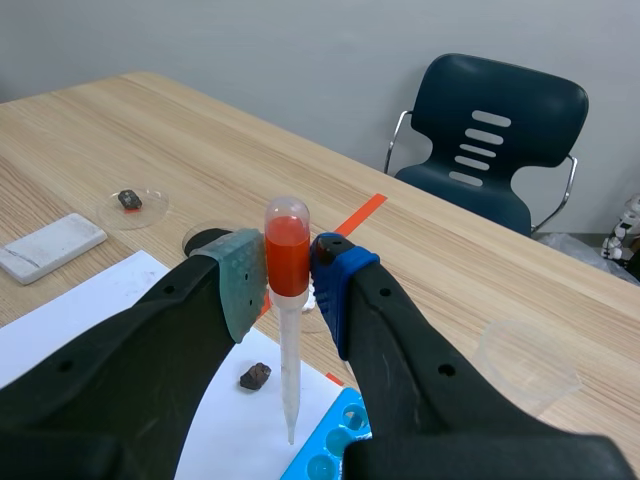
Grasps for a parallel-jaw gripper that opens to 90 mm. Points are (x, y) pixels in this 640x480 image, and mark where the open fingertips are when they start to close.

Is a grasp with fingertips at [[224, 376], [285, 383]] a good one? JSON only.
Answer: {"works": true}

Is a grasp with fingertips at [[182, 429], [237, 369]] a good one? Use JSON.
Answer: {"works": false, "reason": "misses"}

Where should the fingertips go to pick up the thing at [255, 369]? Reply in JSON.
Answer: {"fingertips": [[220, 385], [289, 376]]}

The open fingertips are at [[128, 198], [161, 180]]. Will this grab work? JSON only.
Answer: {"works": false, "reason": "finger_hits_object"}

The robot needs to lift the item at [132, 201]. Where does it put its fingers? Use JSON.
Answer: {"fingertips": [[117, 210], [140, 196]]}

